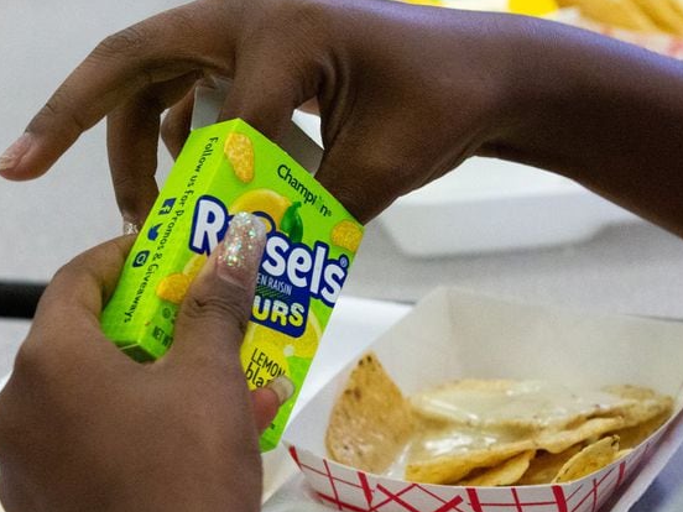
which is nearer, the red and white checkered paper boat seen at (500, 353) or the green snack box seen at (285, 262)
the green snack box
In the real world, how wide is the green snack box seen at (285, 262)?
~5.8 cm
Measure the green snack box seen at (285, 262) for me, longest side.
~8.6 cm
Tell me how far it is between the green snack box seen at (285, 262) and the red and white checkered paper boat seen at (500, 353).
~17.9 cm
